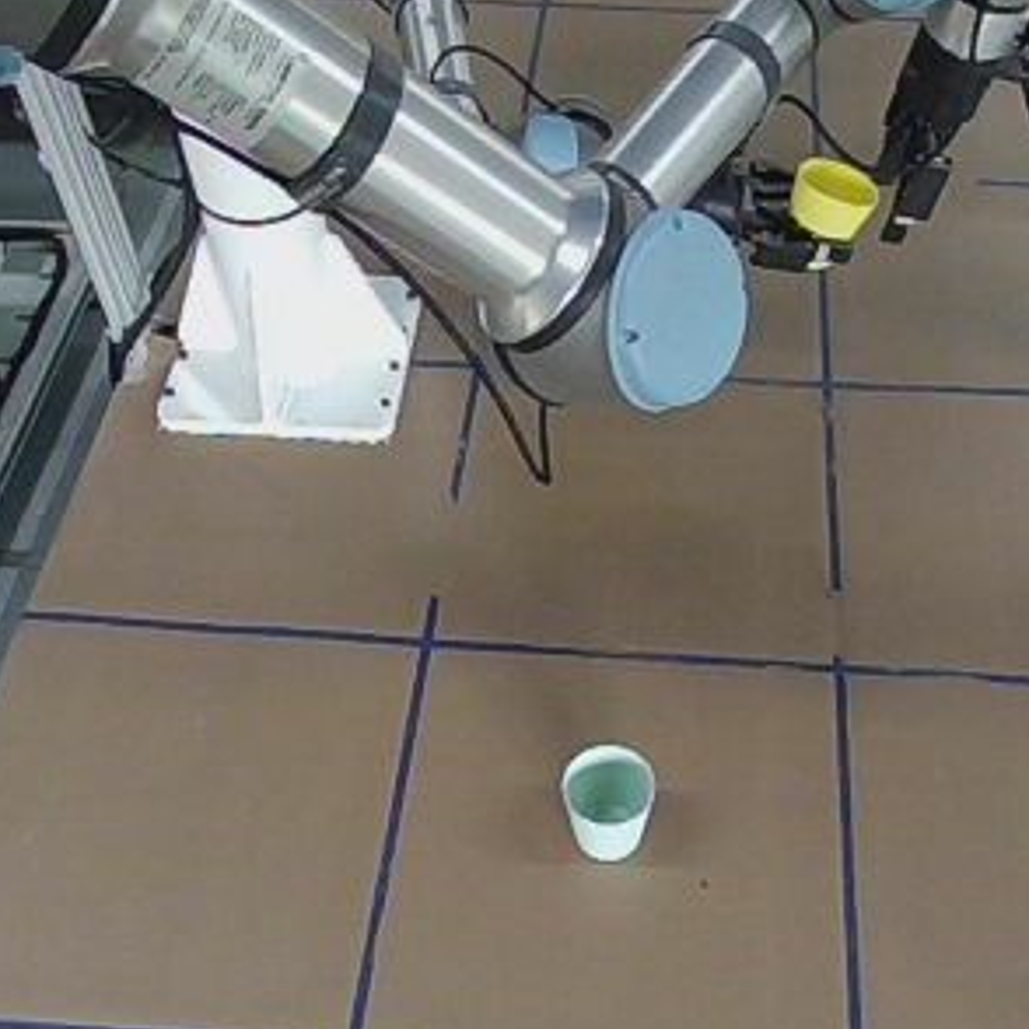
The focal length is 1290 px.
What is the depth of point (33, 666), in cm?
123.2
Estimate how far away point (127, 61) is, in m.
0.620
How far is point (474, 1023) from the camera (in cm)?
103.3
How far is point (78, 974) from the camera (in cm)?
105.8
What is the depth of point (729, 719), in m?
1.202
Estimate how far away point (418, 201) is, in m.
0.703
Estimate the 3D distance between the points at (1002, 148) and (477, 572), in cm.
99.4
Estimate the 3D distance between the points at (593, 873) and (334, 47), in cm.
67.6
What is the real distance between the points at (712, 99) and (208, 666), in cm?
67.6
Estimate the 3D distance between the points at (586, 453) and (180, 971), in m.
0.680
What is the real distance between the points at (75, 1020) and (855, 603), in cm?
79.8
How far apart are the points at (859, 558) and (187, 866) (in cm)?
71.2
